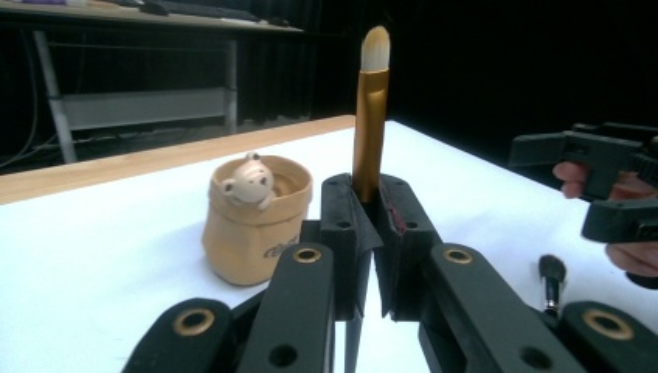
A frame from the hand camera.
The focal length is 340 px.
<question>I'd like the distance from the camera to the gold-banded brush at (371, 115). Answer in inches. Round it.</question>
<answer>The camera is 4 inches from the gold-banded brush at (371, 115).</answer>
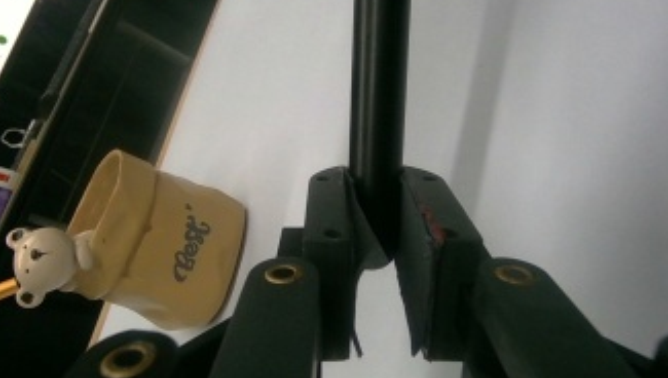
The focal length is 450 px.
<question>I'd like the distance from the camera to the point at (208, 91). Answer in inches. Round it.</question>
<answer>The camera is 16 inches from the point at (208, 91).</answer>
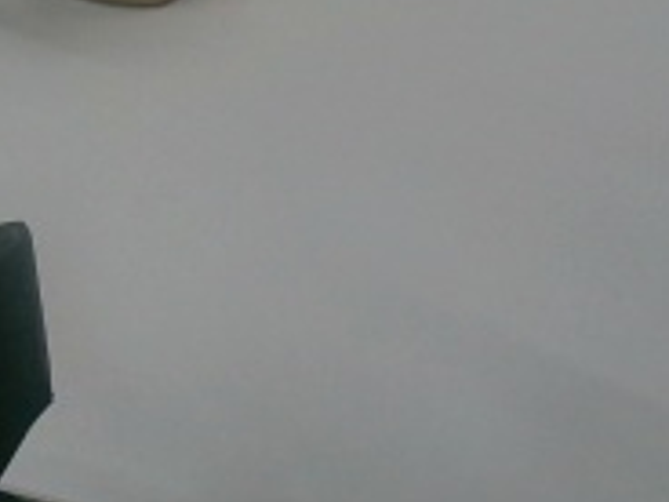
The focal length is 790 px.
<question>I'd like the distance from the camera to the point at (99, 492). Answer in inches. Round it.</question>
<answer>The camera is 6 inches from the point at (99, 492).</answer>
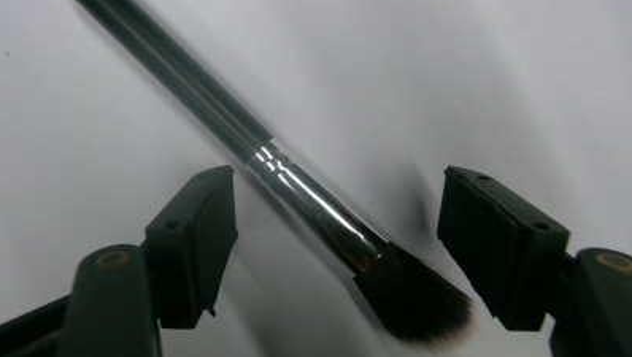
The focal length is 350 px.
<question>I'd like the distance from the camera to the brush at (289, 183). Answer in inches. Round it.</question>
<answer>The camera is 4 inches from the brush at (289, 183).</answer>
